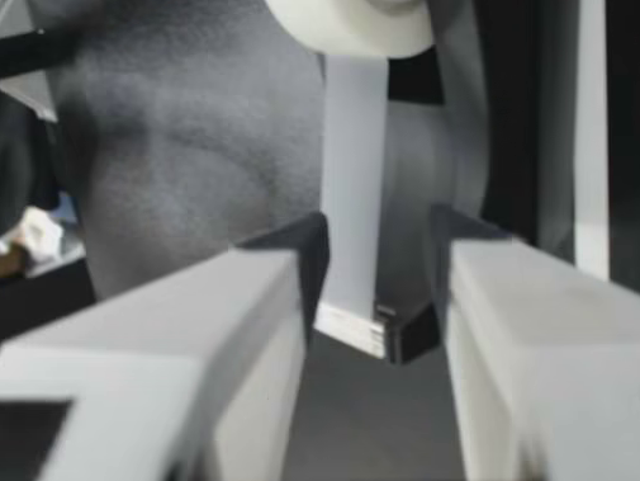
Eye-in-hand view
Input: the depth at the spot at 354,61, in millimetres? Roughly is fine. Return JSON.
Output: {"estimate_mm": 172}
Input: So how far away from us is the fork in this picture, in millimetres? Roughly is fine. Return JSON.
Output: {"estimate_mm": null}
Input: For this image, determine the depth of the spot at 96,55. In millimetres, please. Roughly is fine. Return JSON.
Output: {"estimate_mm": 369}
